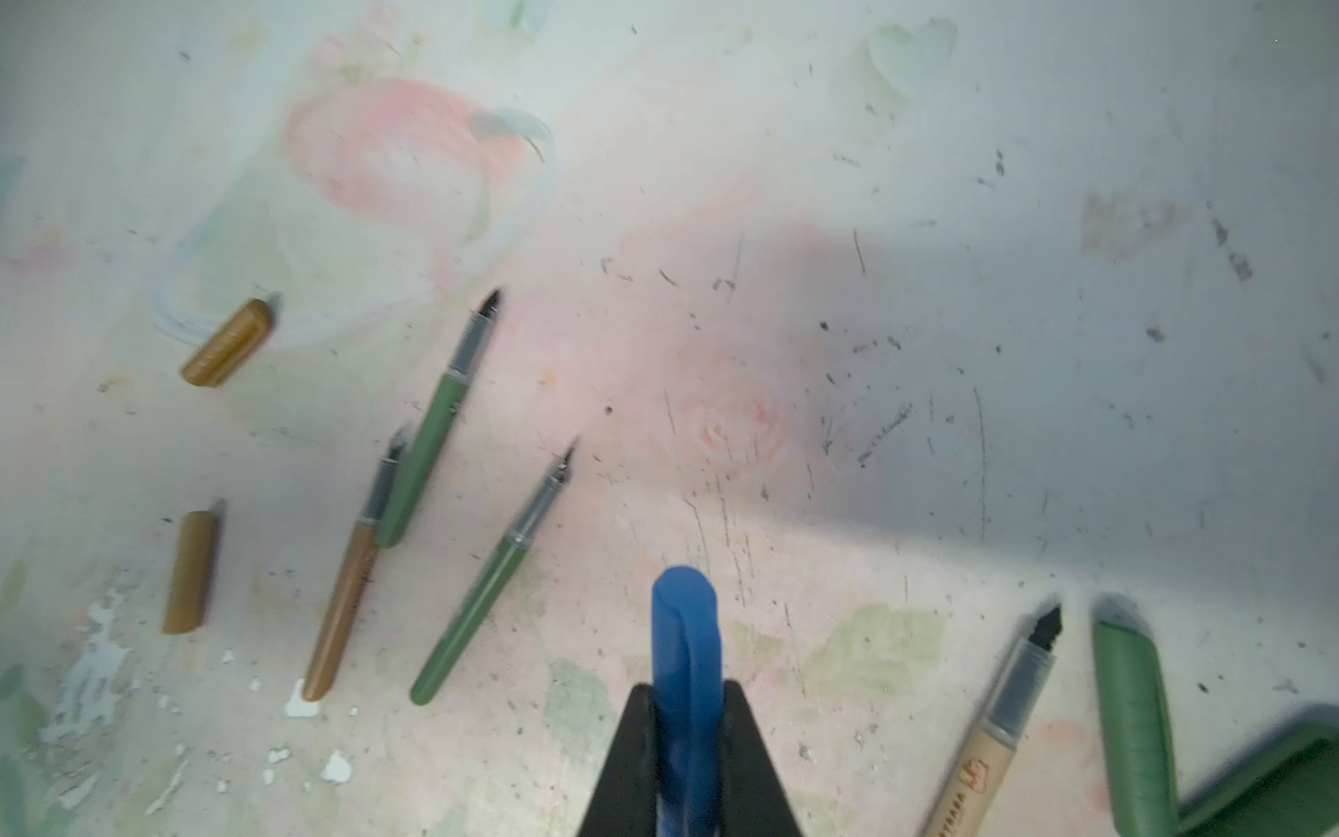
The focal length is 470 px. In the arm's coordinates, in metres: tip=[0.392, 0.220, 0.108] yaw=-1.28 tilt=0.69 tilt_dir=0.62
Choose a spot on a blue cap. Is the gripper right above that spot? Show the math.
Blue cap: at (684, 637)
Spot straight below the gripper: (678, 702)
Error right in the picture ≈ 0.004 m
Error up in the picture ≈ 0.014 m
Picture right, in the arm's axes = (cos(yaw), sin(yaw)) = (cos(-1.28), sin(-1.28)) = (0.287, -0.958)
Picture up, in the arm's axes = (-sin(yaw), cos(yaw)) = (0.958, 0.287)
Move = error right × picture right + error up × picture up = 0.004 × (0.287, -0.958) + 0.014 × (0.958, 0.287) = (0.015, 0.000) m
New position = tip + move = (0.392, 0.220) + (0.015, 0.000) = (0.407, 0.220) m
Distance to move = √(0.015² + 0.000²) = 0.015 m
Lined up (within 0.02 m)? 0.015 < 0.02, so yes
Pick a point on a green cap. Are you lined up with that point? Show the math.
Green cap: at (1130, 725)
Spot straight below the gripper: (678, 702)
Error right in the picture ≈ 0.117 m
Error up in the picture ≈ -0.020 m
Picture right, in the arm's axes = (cos(yaw), sin(yaw)) = (cos(-1.28), sin(-1.28)) = (0.287, -0.958)
Picture up, in the arm's axes = (-sin(yaw), cos(yaw)) = (0.958, 0.287)
Move = error right × picture right + error up × picture up = 0.117 × (0.287, -0.958) + (-0.020) × (0.958, 0.287) = (0.014, -0.118) m
New position = tip + move = (0.392, 0.220) + (0.014, -0.118) = (0.406, 0.102) m
Distance to move = √(0.014² + (-0.118)²) = 0.119 m
Lined up (within 0.02 m)? 0.119 ≥ 0.02, so no
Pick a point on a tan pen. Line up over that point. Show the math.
Tan pen: at (1001, 717)
Spot straight below the gripper: (678, 702)
Error right in the picture ≈ 0.084 m
Error up in the picture ≈ -0.022 m
Picture right, in the arm's axes = (cos(yaw), sin(yaw)) = (cos(-1.28), sin(-1.28)) = (0.287, -0.958)
Picture up, in the arm's axes = (-sin(yaw), cos(yaw)) = (0.958, 0.287)
Move = error right × picture right + error up × picture up = 0.084 × (0.287, -0.958) + (-0.022) × (0.958, 0.287) = (0.003, -0.087) m
New position = tip + move = (0.392, 0.220) + (0.003, -0.087) = (0.395, 0.133) m
Distance to move = √(0.003² + (-0.087)²) = 0.087 m
Already lined up (within 0.02 m)? 0.087 ≥ 0.02, so no
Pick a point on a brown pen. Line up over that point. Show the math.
Brown pen: at (348, 601)
Spot straight below the gripper: (678, 702)
Error right in the picture ≈ -0.178 m
Error up in the picture ≈ 0.000 m
Picture right, in the arm's axes = (cos(yaw), sin(yaw)) = (cos(-1.28), sin(-1.28)) = (0.287, -0.958)
Picture up, in the arm's axes = (-sin(yaw), cos(yaw)) = (0.958, 0.287)
Move = error right × picture right + error up × picture up = -0.178 × (0.287, -0.958) + 0.000 × (0.958, 0.287) = (-0.051, 0.171) m
New position = tip + move = (0.392, 0.220) + (-0.051, 0.171) = (0.341, 0.391) m
Distance to move = √((-0.051)² + 0.171²) = 0.178 m
Already lined up (within 0.02 m)? 0.178 ≥ 0.02, so no
